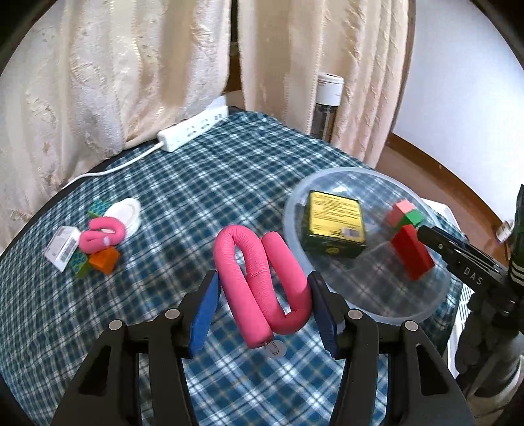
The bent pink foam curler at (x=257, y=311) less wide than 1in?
No.
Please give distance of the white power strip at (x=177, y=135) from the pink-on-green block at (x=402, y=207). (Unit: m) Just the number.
0.413
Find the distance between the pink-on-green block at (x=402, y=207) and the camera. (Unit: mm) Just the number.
221
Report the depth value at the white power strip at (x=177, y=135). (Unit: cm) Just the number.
35.5
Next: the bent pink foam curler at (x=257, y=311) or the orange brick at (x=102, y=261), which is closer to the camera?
bent pink foam curler
